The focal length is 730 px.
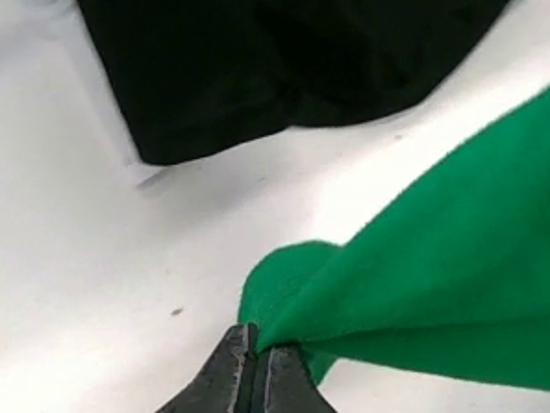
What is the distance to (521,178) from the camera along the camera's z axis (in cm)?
13.5

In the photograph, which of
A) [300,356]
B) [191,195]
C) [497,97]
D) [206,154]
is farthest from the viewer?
[191,195]

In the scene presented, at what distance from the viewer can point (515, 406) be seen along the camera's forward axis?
408mm

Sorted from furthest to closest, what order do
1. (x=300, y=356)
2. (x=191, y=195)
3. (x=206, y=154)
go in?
(x=191, y=195) → (x=206, y=154) → (x=300, y=356)

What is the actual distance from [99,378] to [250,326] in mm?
371

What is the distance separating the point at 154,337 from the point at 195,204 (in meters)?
0.095

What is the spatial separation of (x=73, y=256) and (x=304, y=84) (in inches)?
7.98

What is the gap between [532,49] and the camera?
47.9cm

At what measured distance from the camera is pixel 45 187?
0.544 metres

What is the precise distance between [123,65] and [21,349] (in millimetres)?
278

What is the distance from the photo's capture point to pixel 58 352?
49.7cm

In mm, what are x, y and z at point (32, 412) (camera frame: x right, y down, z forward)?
(-165, 140, 488)

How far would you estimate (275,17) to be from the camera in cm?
51.8

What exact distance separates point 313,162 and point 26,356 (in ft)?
0.789

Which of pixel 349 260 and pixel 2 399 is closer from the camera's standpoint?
pixel 349 260

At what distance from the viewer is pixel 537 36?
0.481 metres

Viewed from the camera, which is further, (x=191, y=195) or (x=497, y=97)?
(x=191, y=195)

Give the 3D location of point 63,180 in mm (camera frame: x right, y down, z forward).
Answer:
(-155, -19, 542)

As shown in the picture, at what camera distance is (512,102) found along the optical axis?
0.472m

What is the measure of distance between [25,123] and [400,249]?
1.606 feet

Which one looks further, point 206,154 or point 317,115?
point 317,115

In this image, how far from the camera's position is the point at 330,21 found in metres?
0.504

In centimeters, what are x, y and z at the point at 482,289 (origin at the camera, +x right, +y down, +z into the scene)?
(4.1, 1.6, 14.2)
